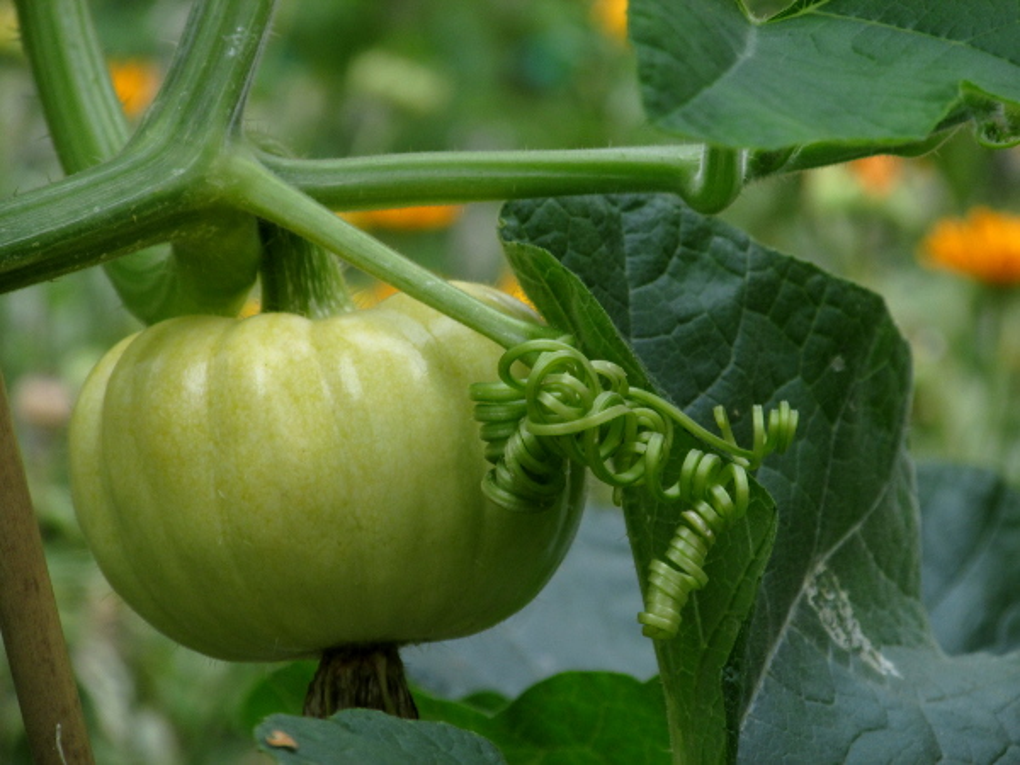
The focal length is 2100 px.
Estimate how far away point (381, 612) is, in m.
0.427
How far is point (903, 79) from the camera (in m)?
0.375
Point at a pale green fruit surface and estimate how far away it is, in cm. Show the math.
Pixel: (305, 485)
Edges: (70, 449), (575, 526)
Size in the image = √((575 - 70)² + (526 - 449)²) = 511 px
True size ≈ 10.2 cm
Depth = focal length × true size / size in the image = 2100 × 10.2 / 511 = 41.9 cm
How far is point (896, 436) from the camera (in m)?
0.517
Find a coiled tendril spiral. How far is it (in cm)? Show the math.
Pixel: (617, 456)
Edges: (475, 385), (740, 517)
Size in the image = √((740 - 475)² + (517 - 385)²) = 296 px
True size ≈ 5.7 cm
Depth = focal length × true size / size in the image = 2100 × 5.7 / 296 = 40.4 cm
